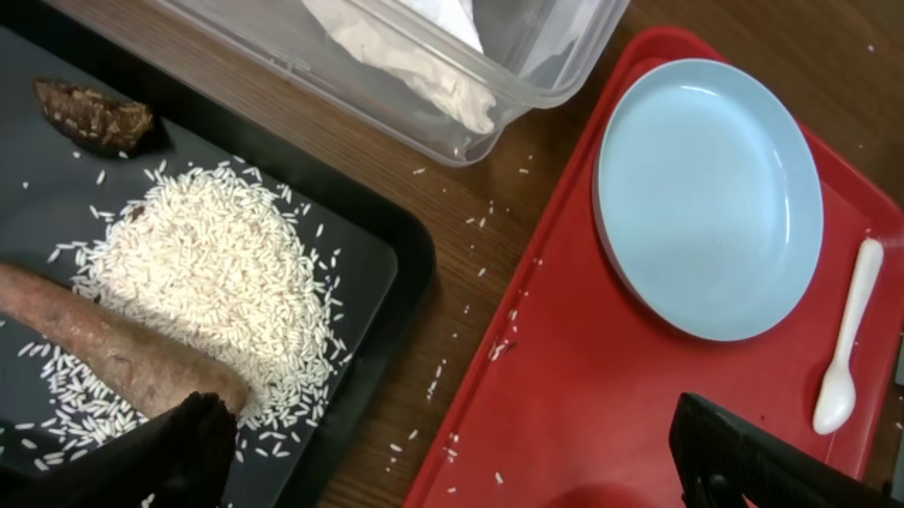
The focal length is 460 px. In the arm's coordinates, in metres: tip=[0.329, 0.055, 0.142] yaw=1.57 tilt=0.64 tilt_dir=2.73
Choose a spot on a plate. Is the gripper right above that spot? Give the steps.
Plate: pixel (708, 195)
Spot straight below the gripper: (367, 353)
Error right in the image ≈ 0.230 m
Error up in the image ≈ 0.103 m
Image right, in the arm's axes = (cos(yaw), sin(yaw)) = (cos(1.57), sin(1.57)) = (0.001, 1.000)
Image up, in the arm's axes = (-sin(yaw), cos(yaw)) = (-1.000, 0.001)
Move = error right × image right + error up × image up = 0.230 × (0.001, 1.000) + 0.103 × (-1.000, 0.001) = (-0.103, 0.230) m
Goal = tip + move = (0.329, 0.055) + (-0.103, 0.230) = (0.226, 0.285) m
Length of the move = √((-0.103)² + 0.230²) = 0.252 m
Lined up (within 0.02 m)? 0.252 ≥ 0.02, so no
